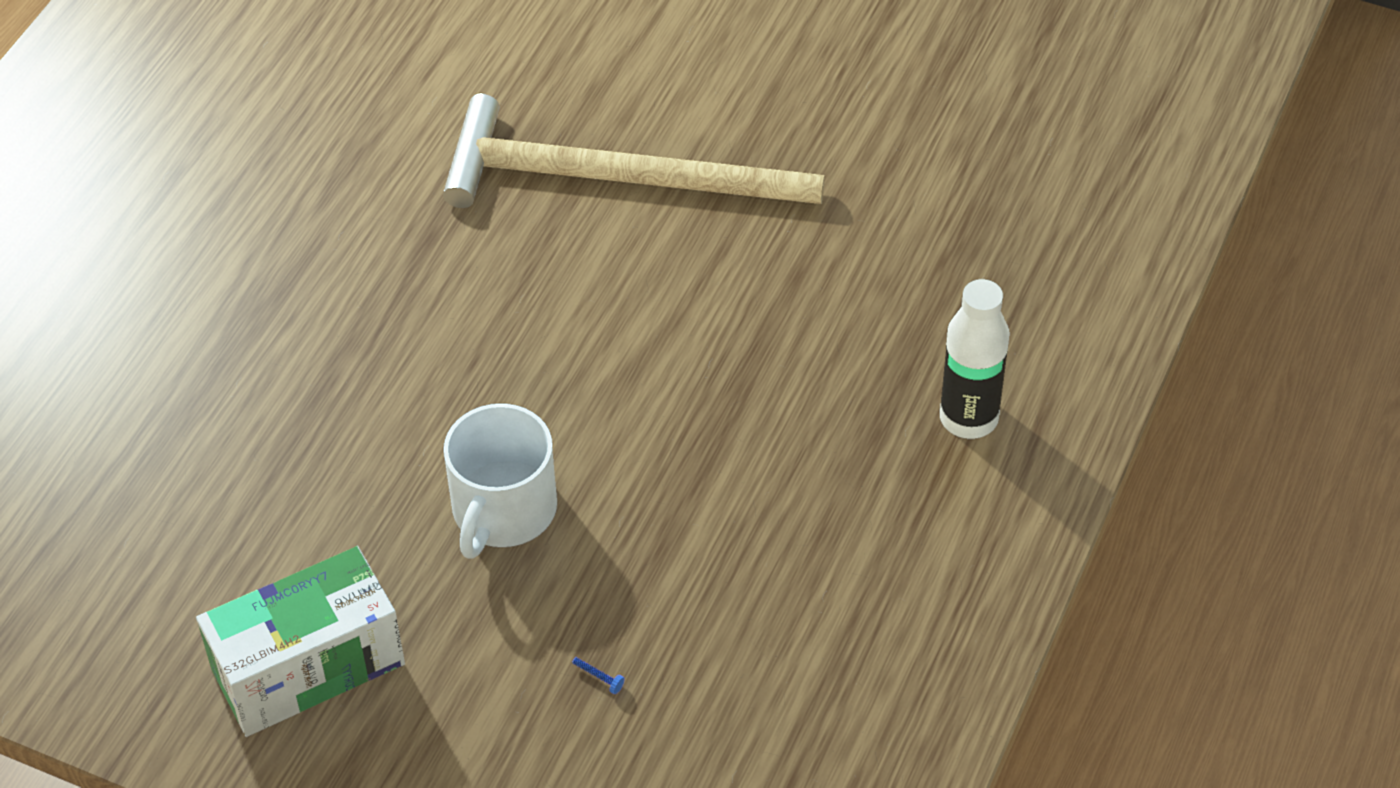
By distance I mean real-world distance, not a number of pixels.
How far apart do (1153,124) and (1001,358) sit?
383 millimetres

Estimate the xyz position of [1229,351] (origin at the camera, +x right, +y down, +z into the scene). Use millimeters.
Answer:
(620, -50, 3159)

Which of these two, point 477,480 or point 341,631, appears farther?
point 477,480

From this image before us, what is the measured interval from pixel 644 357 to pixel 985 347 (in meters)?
0.300

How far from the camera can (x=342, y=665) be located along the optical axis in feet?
6.523

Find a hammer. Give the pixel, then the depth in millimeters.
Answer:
[607, 165], 2309 millimeters

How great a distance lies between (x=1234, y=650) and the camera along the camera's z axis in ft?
9.538

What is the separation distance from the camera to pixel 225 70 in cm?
241.4

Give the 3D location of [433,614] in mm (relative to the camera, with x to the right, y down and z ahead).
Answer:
(-203, 168, 2058)

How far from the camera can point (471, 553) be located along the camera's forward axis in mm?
2047

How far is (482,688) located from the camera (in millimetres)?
2017

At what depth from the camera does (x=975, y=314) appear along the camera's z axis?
2047 millimetres

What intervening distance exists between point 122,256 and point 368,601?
47.4cm

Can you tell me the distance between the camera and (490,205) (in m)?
2.312

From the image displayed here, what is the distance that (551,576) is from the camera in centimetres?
207.8

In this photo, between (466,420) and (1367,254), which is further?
(1367,254)

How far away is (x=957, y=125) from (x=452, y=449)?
1.886 ft

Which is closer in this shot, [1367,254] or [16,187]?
[16,187]

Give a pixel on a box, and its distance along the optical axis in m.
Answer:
(301, 640), 1.957 m
